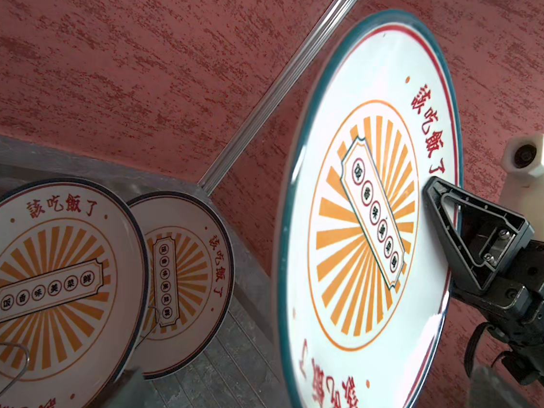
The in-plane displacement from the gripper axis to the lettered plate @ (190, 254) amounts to 0.124 m left and 0.122 m down.
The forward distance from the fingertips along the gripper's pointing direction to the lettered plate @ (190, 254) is 0.233 m.
